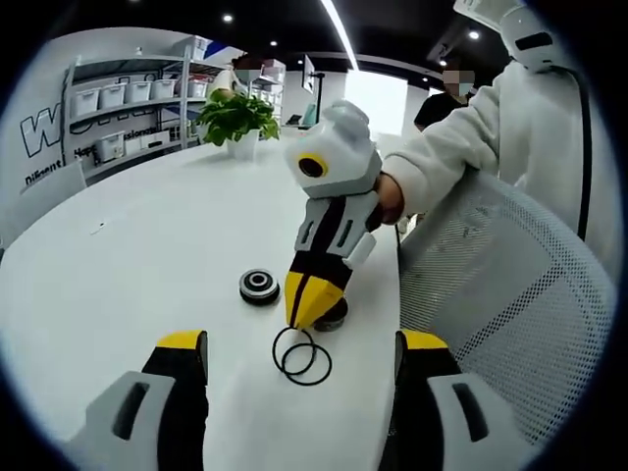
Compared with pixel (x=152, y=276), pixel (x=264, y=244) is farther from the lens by 9.0 cm.
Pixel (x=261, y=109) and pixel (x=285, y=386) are 90.1 cm apart.
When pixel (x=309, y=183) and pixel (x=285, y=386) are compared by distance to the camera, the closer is pixel (x=285, y=386).
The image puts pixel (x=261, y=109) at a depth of 72.1 cm.
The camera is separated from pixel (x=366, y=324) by 20.6 cm.
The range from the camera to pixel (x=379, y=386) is 14.5 cm.
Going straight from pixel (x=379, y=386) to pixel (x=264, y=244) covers 24.6 cm.
